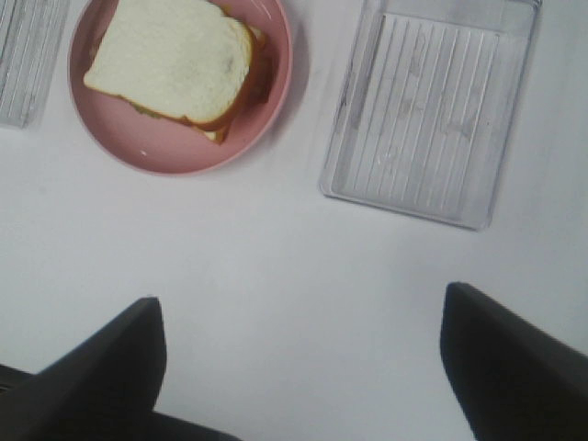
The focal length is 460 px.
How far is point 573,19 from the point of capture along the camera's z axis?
1.287 ft

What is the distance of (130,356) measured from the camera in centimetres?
9.8

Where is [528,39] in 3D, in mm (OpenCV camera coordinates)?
(201, -139, 396)

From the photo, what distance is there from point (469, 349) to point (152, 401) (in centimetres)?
7.5

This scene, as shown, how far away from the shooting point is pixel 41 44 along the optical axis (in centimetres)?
45.4

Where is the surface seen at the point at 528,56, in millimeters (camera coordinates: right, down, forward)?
(200, -125, 396)

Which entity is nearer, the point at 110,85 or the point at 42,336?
the point at 110,85

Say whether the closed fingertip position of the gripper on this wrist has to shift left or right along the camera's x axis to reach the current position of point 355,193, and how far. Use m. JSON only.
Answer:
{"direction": "right", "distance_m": 0.054}

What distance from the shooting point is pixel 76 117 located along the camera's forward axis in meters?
0.45

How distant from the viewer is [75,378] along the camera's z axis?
80 millimetres

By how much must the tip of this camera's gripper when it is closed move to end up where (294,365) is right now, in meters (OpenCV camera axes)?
(0.000, 0.111, 0.284)

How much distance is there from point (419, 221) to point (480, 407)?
1.011 feet

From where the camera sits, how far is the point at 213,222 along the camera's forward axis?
42.2 centimetres

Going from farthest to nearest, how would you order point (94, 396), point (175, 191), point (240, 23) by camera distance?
point (175, 191)
point (240, 23)
point (94, 396)

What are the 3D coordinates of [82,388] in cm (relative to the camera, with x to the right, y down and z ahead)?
(-3.6, 3.1, 7.8)

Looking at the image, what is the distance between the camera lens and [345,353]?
1.310 feet

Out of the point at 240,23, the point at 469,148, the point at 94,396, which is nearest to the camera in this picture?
the point at 94,396

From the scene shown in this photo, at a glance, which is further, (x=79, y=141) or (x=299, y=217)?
(x=79, y=141)

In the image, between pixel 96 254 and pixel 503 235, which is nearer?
pixel 503 235

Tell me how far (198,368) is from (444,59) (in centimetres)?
35.0

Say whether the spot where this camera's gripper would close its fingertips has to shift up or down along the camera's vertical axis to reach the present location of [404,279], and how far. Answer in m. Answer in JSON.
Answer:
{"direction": "down", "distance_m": 0.035}

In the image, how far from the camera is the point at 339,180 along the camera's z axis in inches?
16.11

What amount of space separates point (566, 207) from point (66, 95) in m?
0.46

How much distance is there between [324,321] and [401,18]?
0.28 meters

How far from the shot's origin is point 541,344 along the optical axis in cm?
8.7

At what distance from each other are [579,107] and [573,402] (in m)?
0.39

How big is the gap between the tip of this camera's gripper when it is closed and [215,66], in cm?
29.4
